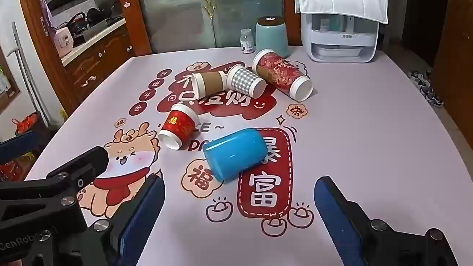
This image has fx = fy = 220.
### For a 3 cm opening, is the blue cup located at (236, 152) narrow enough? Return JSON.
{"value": false}

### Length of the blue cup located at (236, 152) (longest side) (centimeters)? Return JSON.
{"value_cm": 10.7}

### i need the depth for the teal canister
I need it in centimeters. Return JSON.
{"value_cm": 67.1}

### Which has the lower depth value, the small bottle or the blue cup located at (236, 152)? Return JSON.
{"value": "blue cup"}

